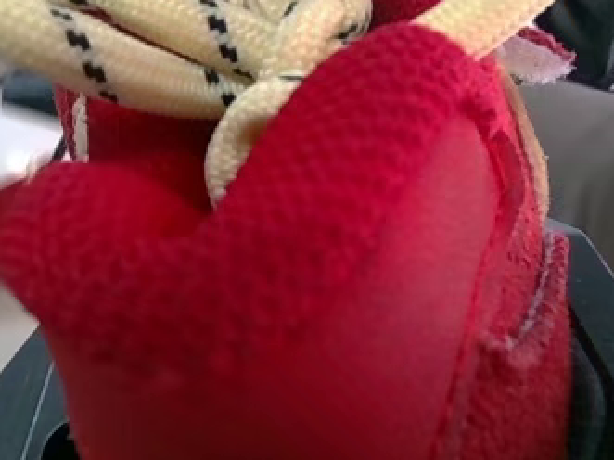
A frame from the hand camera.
camera range to the red shoe at <307, 299> = 6 cm
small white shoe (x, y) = No small white shoe in this image
